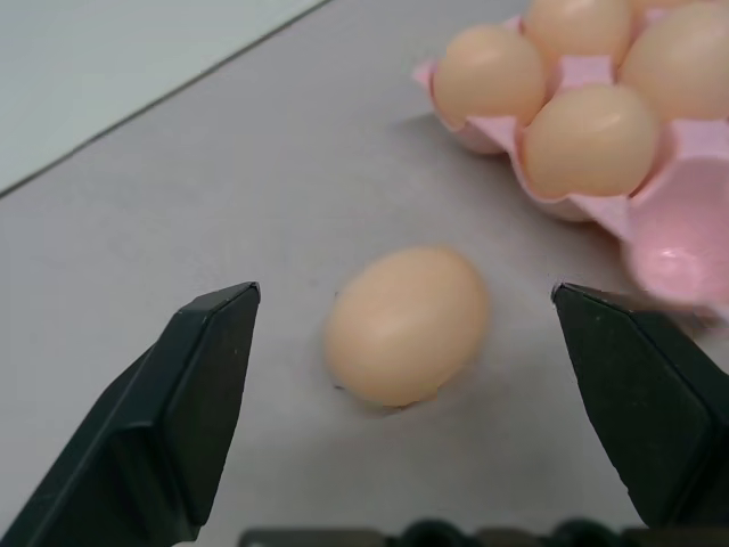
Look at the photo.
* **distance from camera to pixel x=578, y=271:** 14.8 cm
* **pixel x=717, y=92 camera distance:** 14.1 cm
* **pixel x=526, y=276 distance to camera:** 14.7 cm
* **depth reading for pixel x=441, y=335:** 11.1 cm
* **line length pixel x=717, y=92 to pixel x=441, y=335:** 12.2 cm
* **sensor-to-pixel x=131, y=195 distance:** 17.9 cm
